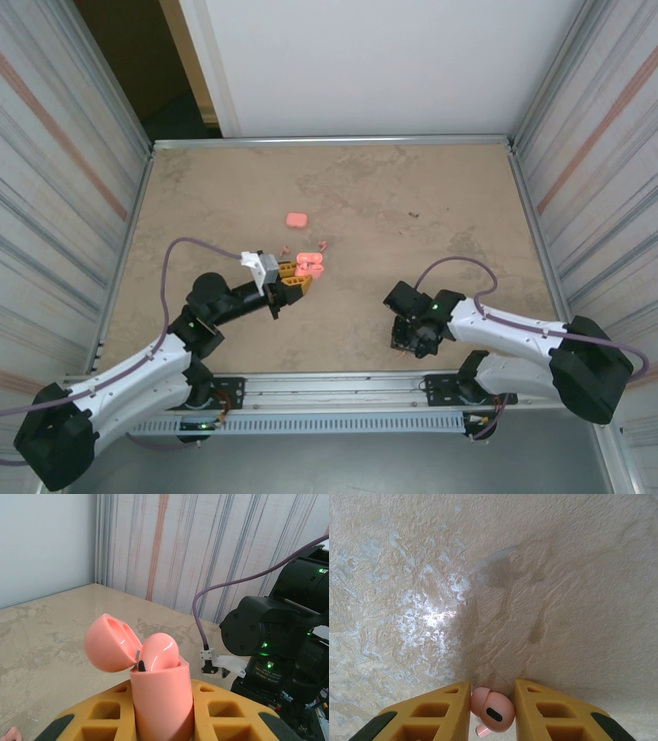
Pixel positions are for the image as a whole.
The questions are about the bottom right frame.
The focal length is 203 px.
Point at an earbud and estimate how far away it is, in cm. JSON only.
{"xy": [494, 713], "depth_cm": 8.6}
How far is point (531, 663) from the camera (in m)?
0.083
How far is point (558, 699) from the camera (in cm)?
7.3
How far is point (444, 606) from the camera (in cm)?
7.9
